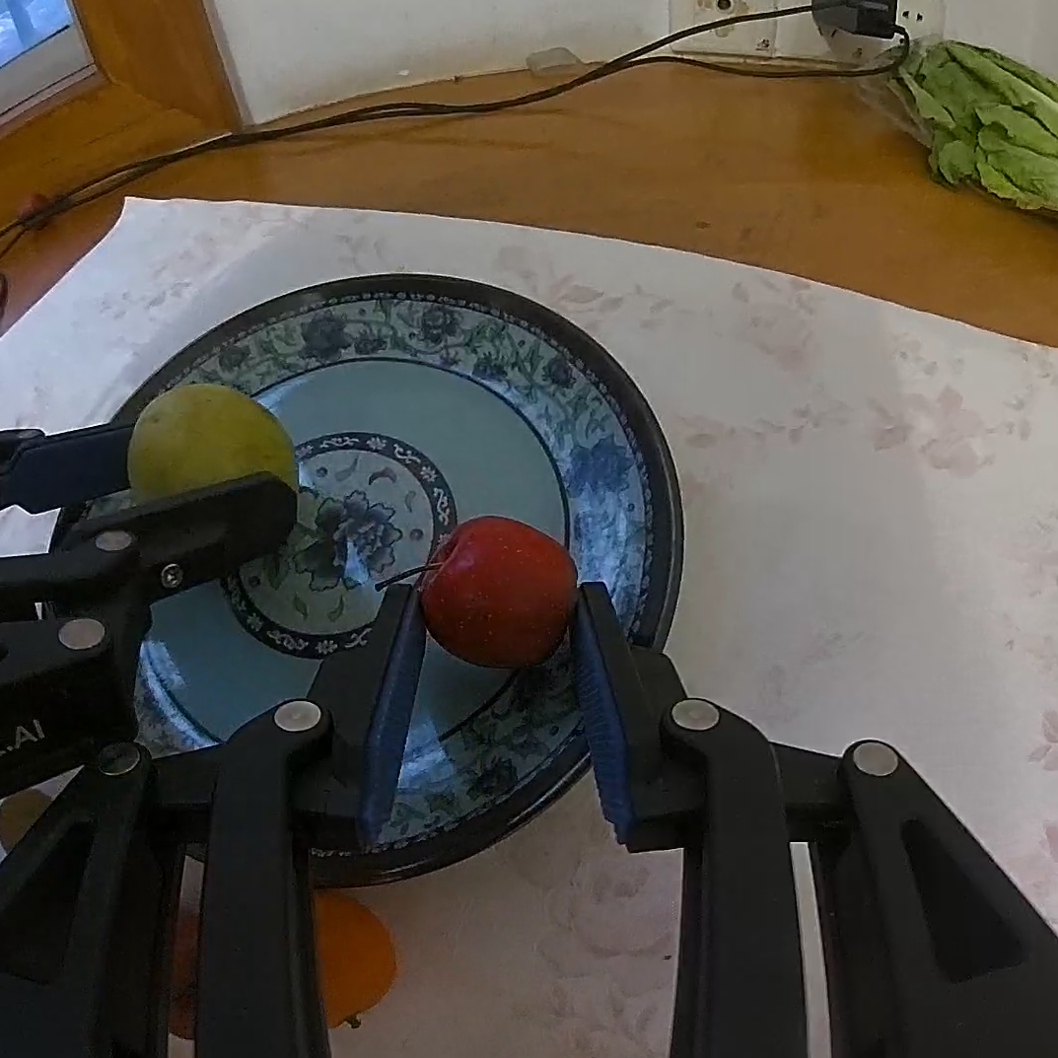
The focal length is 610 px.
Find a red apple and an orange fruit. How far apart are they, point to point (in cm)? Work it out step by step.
Red apple: at (500, 590), depth ≈ 10.8 cm
Orange fruit: at (357, 948), depth ≈ 7.8 cm
Gap across the image ≈ 6.8 cm
Depth gap = 10.8 - 7.8 = 3.0 cm
Straight-line distance = sqrt(gap across the image^2 + depth gap^2) = sqrt(6.8^2 + 3.0^2) = 7.4 cm
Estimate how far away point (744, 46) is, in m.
0.369
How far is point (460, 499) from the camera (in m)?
0.159
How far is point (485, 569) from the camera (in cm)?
10.9
